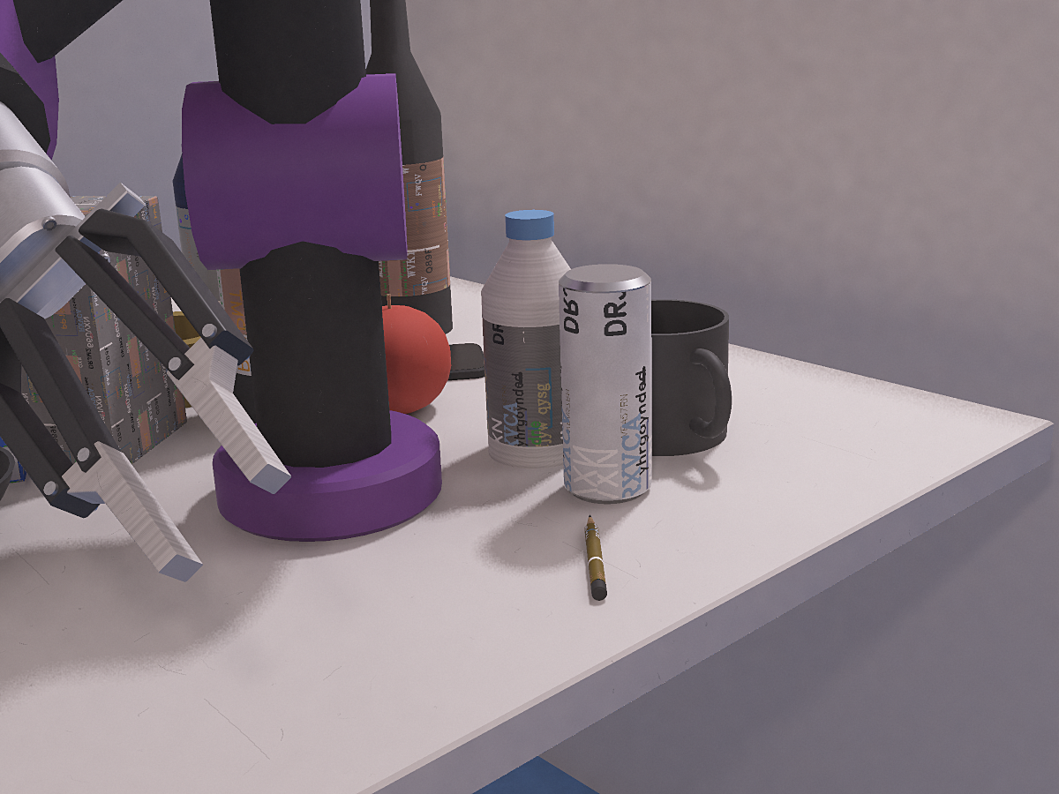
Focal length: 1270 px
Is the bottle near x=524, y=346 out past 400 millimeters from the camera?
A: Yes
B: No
A

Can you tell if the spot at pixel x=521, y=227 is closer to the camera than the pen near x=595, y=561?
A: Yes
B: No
B

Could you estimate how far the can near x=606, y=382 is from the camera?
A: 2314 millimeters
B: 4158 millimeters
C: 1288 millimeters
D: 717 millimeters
D

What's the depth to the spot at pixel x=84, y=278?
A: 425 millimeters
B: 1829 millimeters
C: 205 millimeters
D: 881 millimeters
A

